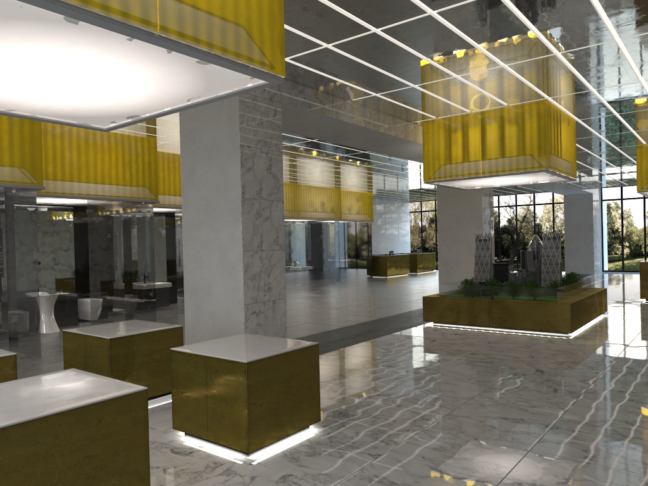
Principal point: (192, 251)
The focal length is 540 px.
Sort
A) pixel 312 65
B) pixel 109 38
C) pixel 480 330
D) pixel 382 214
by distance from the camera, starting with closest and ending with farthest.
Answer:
1. pixel 109 38
2. pixel 312 65
3. pixel 480 330
4. pixel 382 214

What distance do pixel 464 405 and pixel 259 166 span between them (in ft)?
17.7

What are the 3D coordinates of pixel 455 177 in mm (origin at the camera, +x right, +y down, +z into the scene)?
(7248, -2033, 14894)

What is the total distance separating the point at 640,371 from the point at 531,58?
6.12 meters

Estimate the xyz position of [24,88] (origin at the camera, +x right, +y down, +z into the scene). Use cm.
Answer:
(-173, -168, 557)

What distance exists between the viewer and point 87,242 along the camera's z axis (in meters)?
18.6

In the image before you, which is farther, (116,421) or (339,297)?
(339,297)

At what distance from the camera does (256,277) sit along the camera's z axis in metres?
10.4

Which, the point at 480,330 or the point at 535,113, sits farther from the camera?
the point at 480,330

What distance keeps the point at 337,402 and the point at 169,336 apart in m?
2.83

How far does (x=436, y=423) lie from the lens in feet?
24.0

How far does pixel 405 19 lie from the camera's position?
832 cm

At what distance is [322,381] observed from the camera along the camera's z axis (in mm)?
9699

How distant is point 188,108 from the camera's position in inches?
254

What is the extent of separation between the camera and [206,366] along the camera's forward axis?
21.7ft

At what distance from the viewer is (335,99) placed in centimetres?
1259

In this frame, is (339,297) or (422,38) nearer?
(422,38)

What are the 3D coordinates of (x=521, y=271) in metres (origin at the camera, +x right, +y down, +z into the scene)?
(9.71, 0.61, 15.97)

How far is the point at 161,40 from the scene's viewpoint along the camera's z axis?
4315 mm

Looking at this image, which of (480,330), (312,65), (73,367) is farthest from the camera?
(480,330)

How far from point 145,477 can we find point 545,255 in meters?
15.4

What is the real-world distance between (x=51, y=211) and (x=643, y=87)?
15639mm

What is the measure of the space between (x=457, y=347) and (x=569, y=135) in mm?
7557
